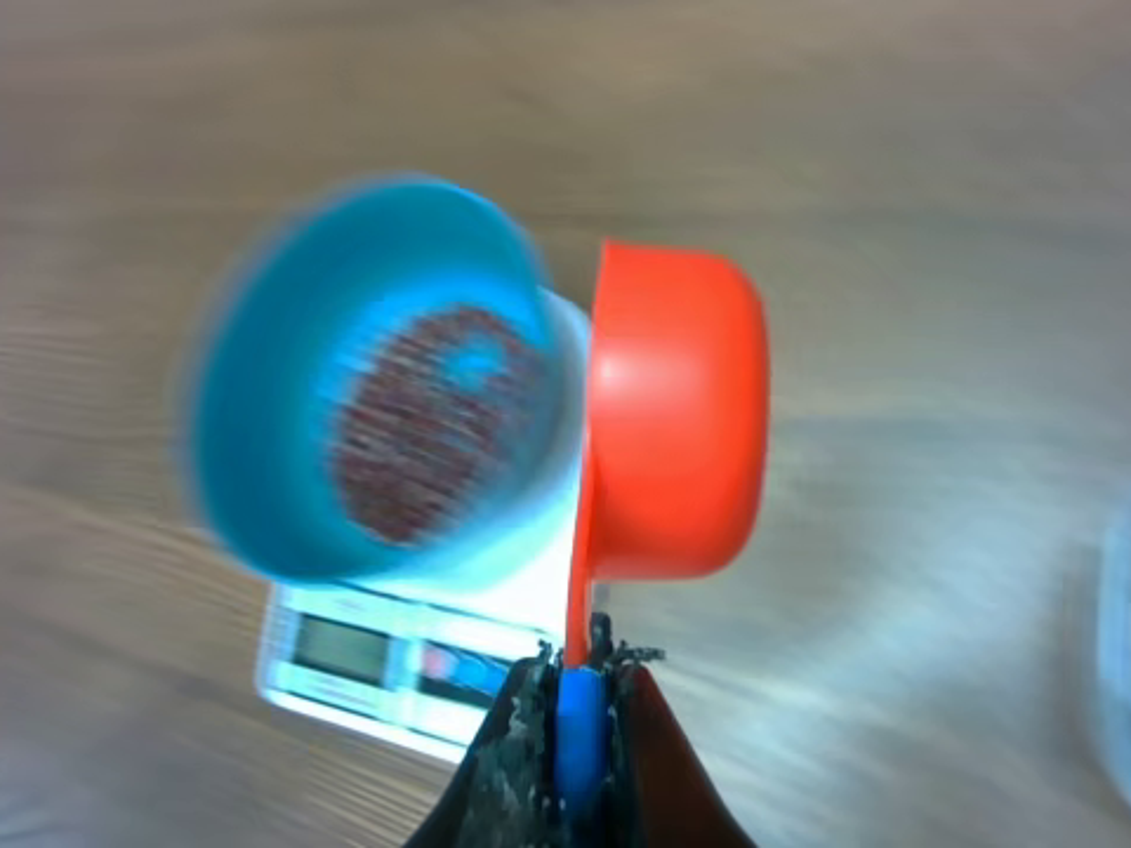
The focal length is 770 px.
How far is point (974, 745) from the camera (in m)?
0.27
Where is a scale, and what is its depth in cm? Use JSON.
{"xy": [387, 651], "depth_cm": 34.7}
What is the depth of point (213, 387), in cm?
32.8
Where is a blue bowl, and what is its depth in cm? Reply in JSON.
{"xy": [408, 248], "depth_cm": 34.9}
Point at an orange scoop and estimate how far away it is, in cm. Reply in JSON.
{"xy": [675, 444], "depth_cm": 11.1}
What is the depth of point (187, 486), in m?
0.45
